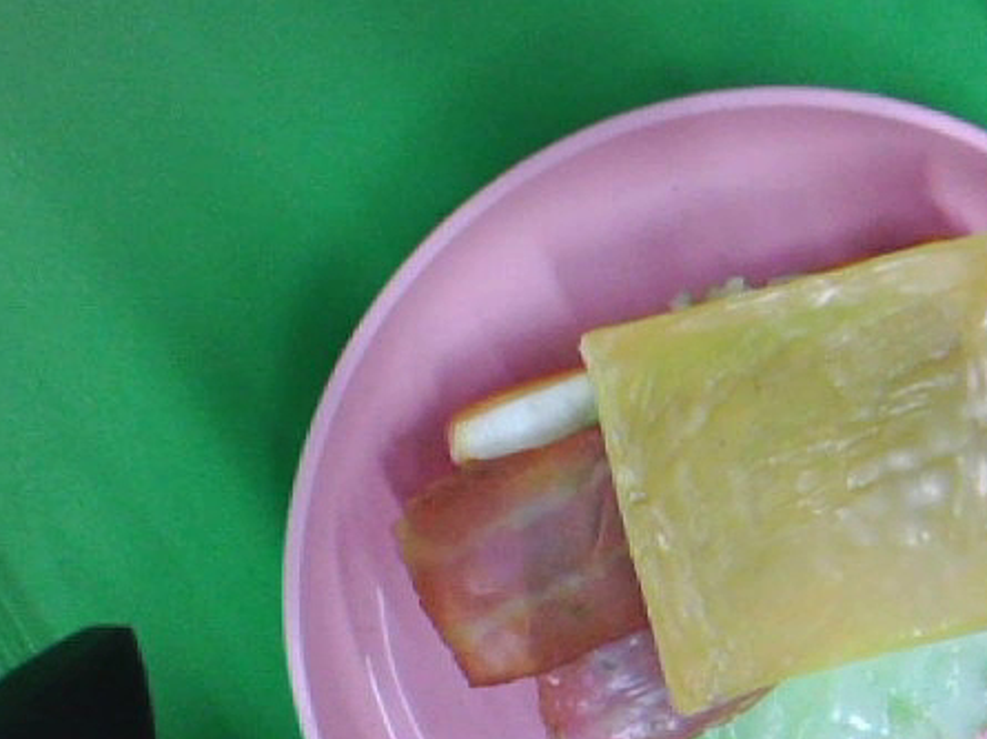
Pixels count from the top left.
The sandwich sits 10.7 centimeters from the gripper's fingertips.
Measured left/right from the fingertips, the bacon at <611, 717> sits 0.6 centimeters to the right.
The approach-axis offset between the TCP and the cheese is 10.2 centimeters.
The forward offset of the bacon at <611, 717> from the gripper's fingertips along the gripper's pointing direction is 9.3 centimeters.
